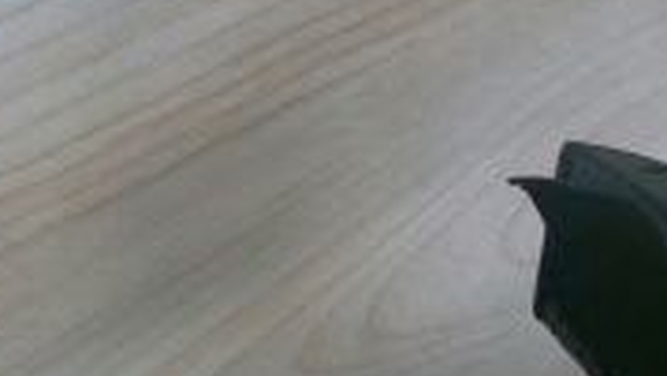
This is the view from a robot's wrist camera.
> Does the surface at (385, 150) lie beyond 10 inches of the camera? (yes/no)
No.
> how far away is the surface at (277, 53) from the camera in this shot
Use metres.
Roughly 0.155 metres from the viewpoint.
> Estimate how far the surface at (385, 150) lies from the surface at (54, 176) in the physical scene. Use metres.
It comes to 0.064 metres.
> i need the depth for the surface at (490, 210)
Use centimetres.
The surface at (490, 210) sits about 16.4 centimetres away.
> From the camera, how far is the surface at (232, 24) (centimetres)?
About 15.3 centimetres from the camera.
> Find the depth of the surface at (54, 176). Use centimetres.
Roughly 14.9 centimetres from the viewpoint.
